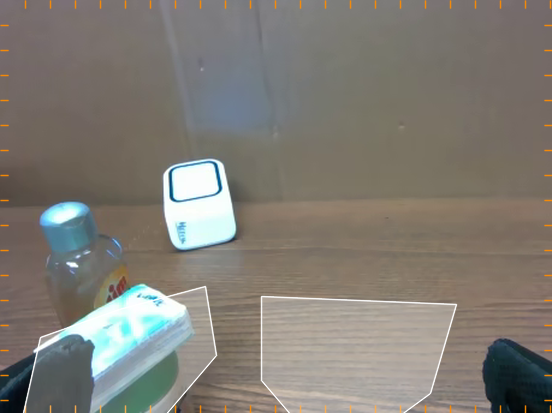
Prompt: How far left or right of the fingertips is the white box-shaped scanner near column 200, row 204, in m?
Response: Left by 0.134 m

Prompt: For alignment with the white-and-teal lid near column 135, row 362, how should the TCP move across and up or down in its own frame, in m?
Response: Left by 0.092 m / down by 0.095 m

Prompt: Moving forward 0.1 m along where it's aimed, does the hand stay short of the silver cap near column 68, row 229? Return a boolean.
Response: True

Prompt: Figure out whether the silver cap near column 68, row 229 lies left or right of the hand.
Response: Left

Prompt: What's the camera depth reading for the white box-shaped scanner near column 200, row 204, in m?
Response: 0.521 m

